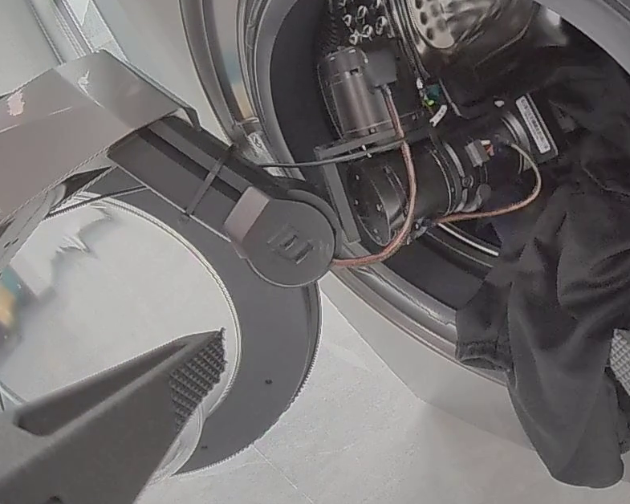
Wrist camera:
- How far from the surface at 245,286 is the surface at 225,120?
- Approx. 15.5 centimetres.
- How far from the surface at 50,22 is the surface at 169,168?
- Approx. 386.6 centimetres.
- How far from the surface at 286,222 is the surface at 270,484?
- Approx. 67.9 centimetres.
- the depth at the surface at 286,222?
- Approx. 24.8 centimetres.
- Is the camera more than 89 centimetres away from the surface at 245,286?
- Nope.
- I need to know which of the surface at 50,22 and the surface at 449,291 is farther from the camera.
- The surface at 50,22.
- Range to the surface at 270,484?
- Approx. 76.0 centimetres.
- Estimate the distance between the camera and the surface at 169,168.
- Approx. 23.6 centimetres.
